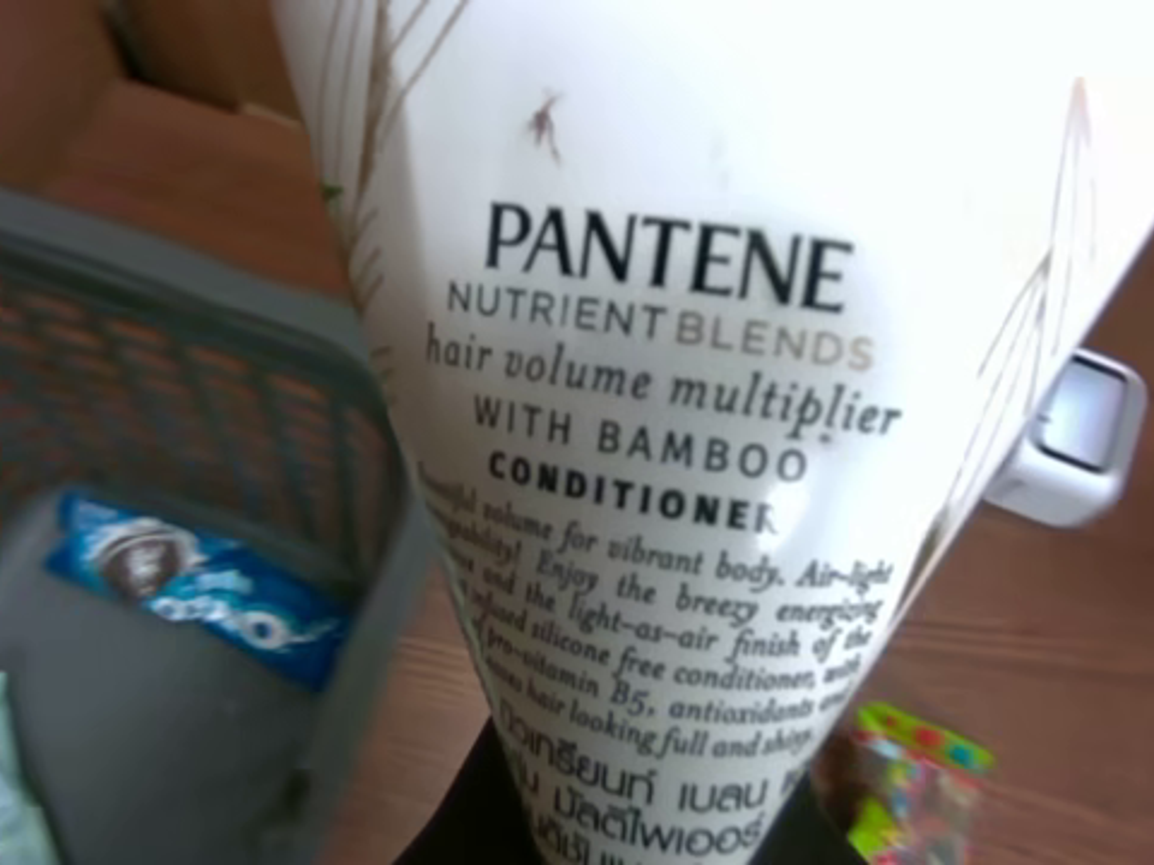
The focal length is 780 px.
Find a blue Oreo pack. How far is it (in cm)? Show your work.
Pixel: (188, 575)
Endpoints: (180, 621), (217, 536)
Size in pixels = √((217 − 180)² + (621 − 536)²) = 93 px
Real size ≈ 5.2 cm
Depth = focal length × real size ÷ size in pixels = 780 × 5.2 ÷ 93 = 43.6 cm
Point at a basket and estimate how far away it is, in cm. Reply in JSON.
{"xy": [75, 359], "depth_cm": 35.9}
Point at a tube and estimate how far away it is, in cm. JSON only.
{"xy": [744, 229], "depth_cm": 5.1}
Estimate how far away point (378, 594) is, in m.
0.259
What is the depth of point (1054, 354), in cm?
5.7
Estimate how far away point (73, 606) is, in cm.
45.9
